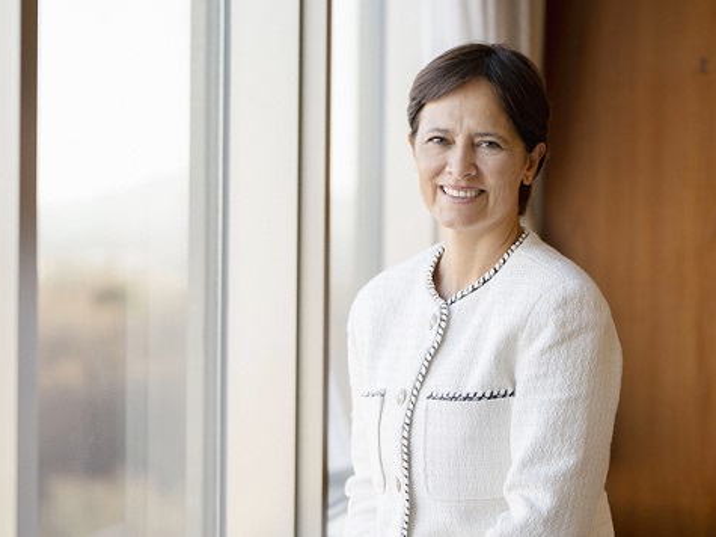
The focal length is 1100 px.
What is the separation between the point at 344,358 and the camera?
3.50 meters

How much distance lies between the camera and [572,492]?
1279 mm

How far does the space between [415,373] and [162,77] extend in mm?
1345

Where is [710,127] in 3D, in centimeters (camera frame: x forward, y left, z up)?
(430, -138, 55)

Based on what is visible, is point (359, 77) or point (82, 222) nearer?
point (82, 222)

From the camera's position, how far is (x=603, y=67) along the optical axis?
4.40 metres

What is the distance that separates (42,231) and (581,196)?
2.79 m

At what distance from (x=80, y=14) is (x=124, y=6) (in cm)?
19

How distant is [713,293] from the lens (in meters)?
4.32

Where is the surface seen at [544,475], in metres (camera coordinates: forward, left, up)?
(1.27, -0.22, -0.24)

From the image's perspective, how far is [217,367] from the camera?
2.86 meters

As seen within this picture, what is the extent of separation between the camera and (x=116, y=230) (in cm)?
237

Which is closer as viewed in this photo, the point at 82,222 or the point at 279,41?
the point at 82,222

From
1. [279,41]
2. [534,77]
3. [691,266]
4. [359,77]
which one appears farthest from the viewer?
[691,266]

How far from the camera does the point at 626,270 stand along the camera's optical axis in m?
4.40

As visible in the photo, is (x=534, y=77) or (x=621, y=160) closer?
(x=534, y=77)

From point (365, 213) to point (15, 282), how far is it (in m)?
2.34

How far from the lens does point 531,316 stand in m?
1.34

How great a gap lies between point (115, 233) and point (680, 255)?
2.67 metres

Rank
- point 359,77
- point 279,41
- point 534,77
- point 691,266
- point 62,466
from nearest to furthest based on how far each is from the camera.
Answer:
point 534,77, point 62,466, point 279,41, point 359,77, point 691,266

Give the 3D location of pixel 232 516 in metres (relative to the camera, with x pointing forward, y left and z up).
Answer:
(2.81, 0.32, -0.63)

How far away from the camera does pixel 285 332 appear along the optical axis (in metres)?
2.84

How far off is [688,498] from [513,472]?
336 cm
